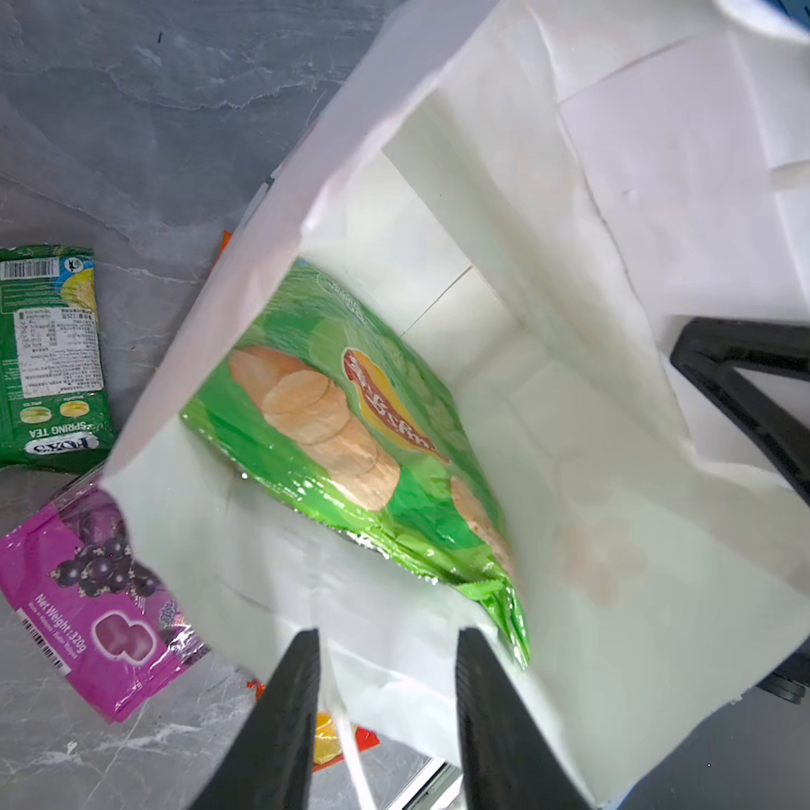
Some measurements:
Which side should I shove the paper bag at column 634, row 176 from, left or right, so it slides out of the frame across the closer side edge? Left.
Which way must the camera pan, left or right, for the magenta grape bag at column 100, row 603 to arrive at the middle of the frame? Left.
